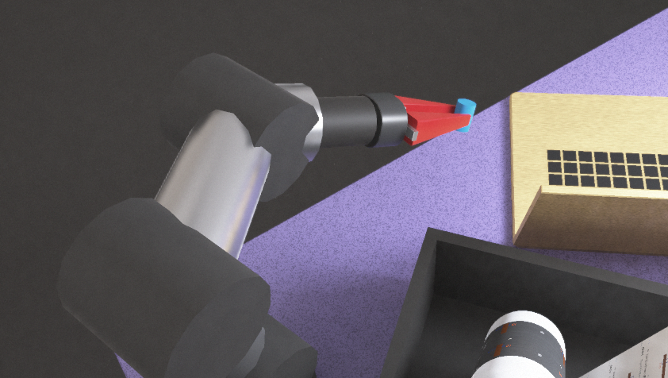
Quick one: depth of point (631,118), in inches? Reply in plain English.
Depth: 37.7 inches.
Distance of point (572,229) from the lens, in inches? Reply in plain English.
I'd say 30.6 inches.
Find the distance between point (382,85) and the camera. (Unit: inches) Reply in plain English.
The depth is 82.8 inches.
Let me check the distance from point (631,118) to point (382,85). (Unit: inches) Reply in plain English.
The distance is about 46.8 inches.
